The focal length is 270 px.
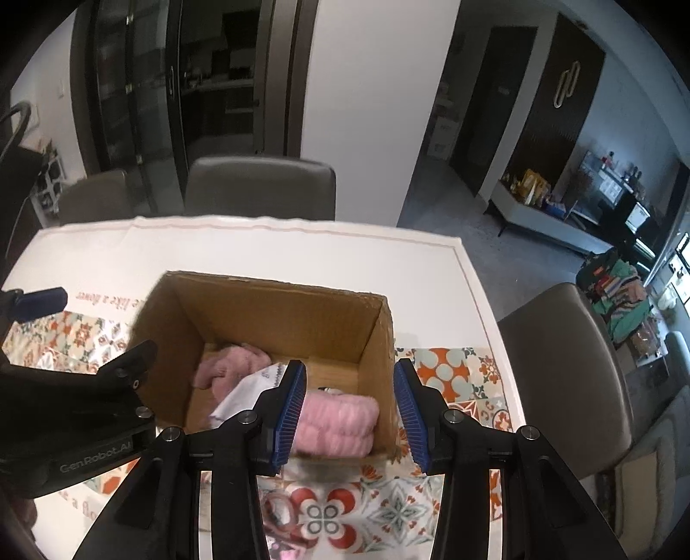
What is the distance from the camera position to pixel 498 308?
1.48m

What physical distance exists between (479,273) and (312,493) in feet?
5.67

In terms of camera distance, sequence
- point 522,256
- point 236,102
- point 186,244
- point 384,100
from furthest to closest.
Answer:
point 236,102
point 522,256
point 384,100
point 186,244

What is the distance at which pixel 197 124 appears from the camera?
7.699ft

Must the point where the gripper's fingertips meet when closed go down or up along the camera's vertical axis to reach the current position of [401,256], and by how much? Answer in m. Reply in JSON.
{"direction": "up", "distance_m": 0.117}

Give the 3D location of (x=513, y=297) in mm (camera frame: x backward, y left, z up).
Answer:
(-1571, -1122, -7)

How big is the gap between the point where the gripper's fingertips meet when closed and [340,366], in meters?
0.22

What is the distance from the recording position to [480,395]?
1.148ft

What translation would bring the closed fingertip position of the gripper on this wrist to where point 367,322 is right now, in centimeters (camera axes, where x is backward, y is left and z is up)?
(-14.1, -1.7, 1.0)

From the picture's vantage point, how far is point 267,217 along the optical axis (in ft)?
1.75

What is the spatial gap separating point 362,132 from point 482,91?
2293mm

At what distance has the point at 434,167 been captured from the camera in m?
2.76

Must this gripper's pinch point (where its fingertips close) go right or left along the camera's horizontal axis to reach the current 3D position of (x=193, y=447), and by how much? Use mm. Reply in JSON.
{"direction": "left", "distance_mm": 51}

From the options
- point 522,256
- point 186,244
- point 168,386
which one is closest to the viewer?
point 168,386

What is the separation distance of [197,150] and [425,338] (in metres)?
3.18

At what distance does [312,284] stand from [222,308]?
0.20 meters

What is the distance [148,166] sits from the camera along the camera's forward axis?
120.1 centimetres

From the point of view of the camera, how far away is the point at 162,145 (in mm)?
1122

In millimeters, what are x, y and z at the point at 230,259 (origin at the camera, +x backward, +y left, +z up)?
(-450, 218, 68)

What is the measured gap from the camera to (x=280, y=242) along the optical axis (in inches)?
19.49

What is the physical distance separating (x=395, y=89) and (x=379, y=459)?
128.7 centimetres

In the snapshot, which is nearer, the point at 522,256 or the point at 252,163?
the point at 252,163

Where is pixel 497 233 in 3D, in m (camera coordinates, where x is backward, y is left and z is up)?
(-2.054, -1.321, 0.566)

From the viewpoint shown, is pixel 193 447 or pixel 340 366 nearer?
pixel 193 447

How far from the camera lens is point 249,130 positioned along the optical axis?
2515mm

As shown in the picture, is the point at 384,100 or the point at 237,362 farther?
the point at 384,100

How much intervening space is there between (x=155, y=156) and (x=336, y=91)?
118.7cm
